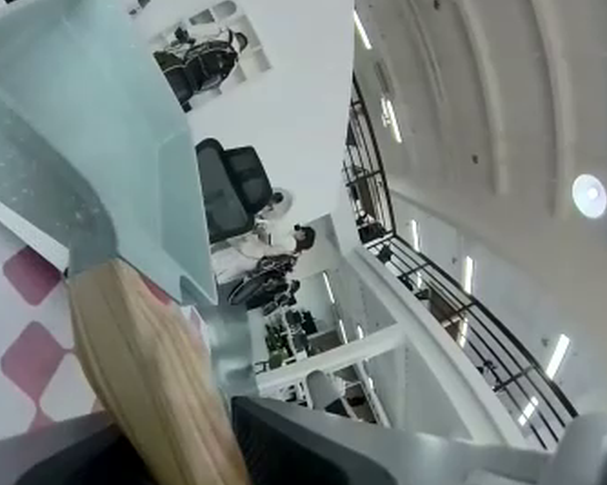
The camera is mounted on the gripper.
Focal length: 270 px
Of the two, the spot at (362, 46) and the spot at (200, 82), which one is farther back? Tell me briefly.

The spot at (362, 46) is the farther one.

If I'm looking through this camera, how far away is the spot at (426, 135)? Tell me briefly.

It's 7.66 meters away.

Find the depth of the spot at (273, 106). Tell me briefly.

Close to 3.29 meters.

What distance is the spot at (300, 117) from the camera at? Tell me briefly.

The depth is 3.48 meters.

